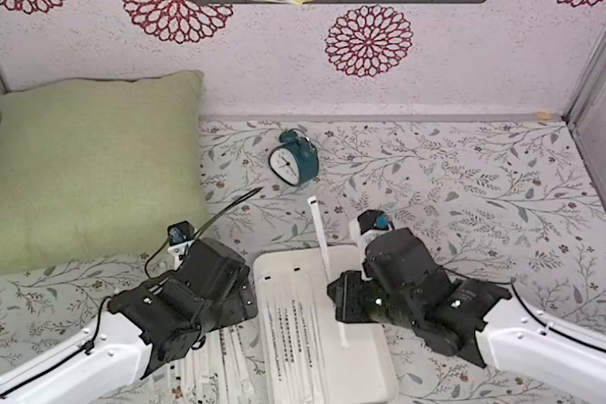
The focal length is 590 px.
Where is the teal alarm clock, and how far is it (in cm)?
(295, 160), 108.2 cm
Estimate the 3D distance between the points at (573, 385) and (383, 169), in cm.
67.0
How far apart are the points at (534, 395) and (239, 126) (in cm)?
72.2
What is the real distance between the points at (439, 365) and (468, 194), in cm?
35.3
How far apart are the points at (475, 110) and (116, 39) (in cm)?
76.2
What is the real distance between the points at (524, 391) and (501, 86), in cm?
63.5
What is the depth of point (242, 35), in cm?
113.6
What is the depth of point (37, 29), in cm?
111.4
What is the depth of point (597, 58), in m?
1.160
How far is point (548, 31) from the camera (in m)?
1.137
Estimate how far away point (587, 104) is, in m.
1.225
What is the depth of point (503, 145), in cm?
119.7
